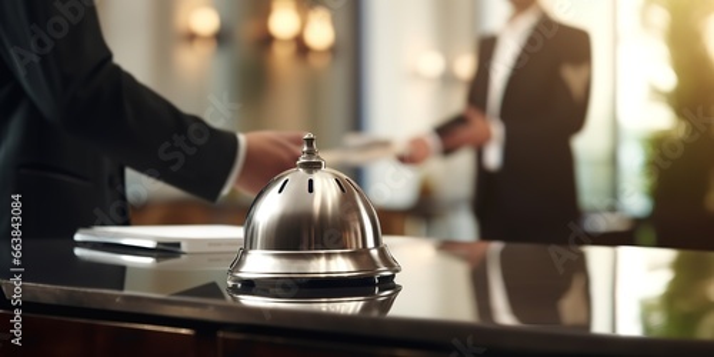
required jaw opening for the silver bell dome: 7.1 centimeters.
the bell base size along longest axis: 8.9 centimeters.
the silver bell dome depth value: 81.6 centimeters.
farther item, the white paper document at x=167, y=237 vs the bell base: The white paper document.
